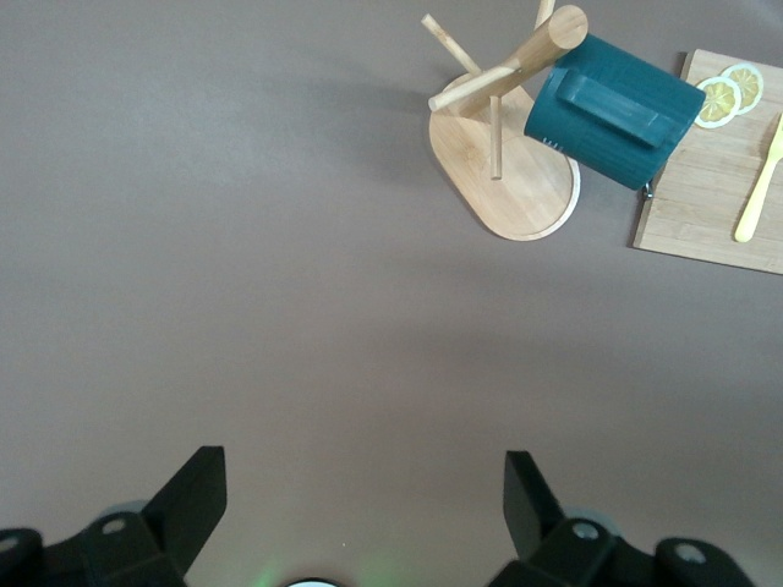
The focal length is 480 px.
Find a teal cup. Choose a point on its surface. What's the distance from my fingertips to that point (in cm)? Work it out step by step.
Where the fingertips would meet: pixel (365, 477), depth ≈ 16.4 cm
Teal cup: pixel (609, 110), depth ≈ 29.8 cm
Forward = object depth − fingertip depth = 29.8 − 16.4 = 13.4 cm
Right of the fingertips ≈ 14.6 cm
Down from the fingertips ≈ -18.1 cm
Total distance = √(forward² + right² + down²) = √(13.4² + 14.6² + (-18.1)²) = 26.8 cm
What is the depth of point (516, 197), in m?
0.58
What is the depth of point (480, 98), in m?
0.46
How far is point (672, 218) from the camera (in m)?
0.59
